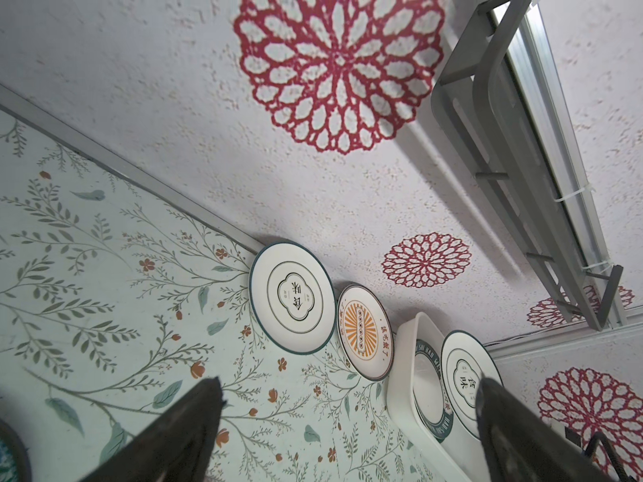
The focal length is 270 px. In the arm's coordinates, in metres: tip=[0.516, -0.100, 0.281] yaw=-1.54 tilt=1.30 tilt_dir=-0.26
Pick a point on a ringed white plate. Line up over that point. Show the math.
Ringed white plate: at (291, 288)
Going straight down, the gripper lands at: (115, 452)
Error right in the picture ≈ 0.152 m
Error up in the picture ≈ 0.216 m
Picture right, in the arm's axes = (cos(yaw), sin(yaw)) = (cos(-1.54), sin(-1.54)) = (0.031, -1.000)
Picture up, in the arm's axes = (-sin(yaw), cos(yaw)) = (1.000, 0.031)
Move = error right * picture right + error up * picture up = 0.152 * (0.031, -1.000) + 0.216 * (1.000, 0.031) = (0.221, -0.145) m
New position = tip + move = (0.516, -0.100) + (0.221, -0.145) = (0.737, -0.245) m
Distance to move = sqrt(0.221^2 + (-0.145)^2) = 0.264 m
Already lined up (within 0.02 m)? 0.264 >= 0.02, so no
